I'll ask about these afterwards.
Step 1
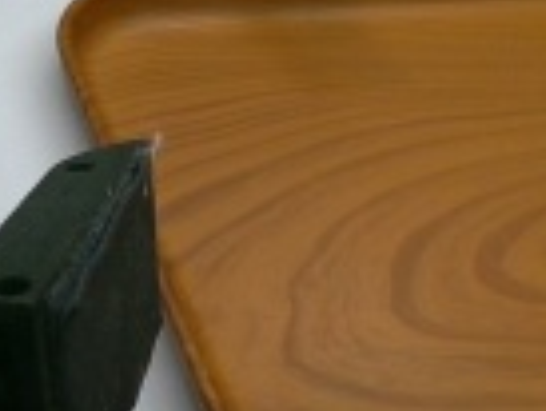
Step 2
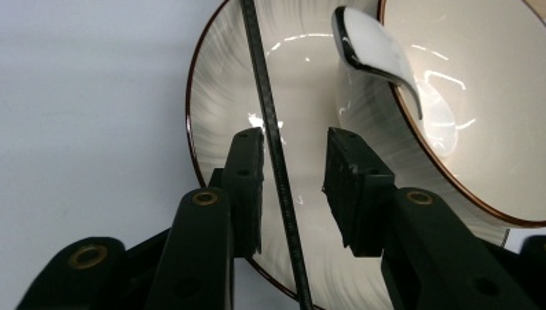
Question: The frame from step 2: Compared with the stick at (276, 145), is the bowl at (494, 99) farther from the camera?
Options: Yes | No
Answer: Yes

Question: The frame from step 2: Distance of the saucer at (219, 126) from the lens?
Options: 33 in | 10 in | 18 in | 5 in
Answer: 5 in

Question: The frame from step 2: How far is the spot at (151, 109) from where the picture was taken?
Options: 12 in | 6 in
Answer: 6 in

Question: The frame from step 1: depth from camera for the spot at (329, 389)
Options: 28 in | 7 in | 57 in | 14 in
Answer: 7 in

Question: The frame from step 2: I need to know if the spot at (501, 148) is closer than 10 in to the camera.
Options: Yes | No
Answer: Yes

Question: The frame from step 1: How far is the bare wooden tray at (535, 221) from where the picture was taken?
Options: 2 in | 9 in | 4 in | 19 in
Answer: 9 in

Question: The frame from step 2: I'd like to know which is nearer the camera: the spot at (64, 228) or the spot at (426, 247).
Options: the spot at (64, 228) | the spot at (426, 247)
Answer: the spot at (426, 247)

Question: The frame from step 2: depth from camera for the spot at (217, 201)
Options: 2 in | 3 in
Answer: 3 in

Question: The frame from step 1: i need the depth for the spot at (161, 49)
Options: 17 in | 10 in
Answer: 10 in

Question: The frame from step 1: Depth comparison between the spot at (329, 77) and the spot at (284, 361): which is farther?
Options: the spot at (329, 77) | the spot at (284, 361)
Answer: the spot at (329, 77)

